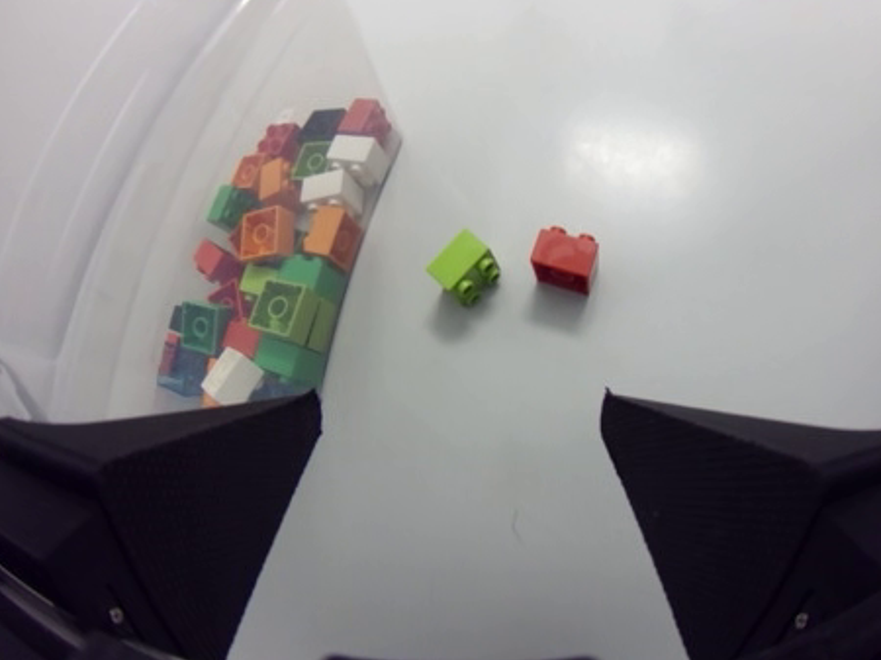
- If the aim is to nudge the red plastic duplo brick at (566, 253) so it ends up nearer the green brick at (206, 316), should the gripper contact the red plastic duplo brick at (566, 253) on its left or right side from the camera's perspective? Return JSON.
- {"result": "right"}
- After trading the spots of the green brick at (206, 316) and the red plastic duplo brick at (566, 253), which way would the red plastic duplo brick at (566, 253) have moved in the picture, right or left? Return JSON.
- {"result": "left"}
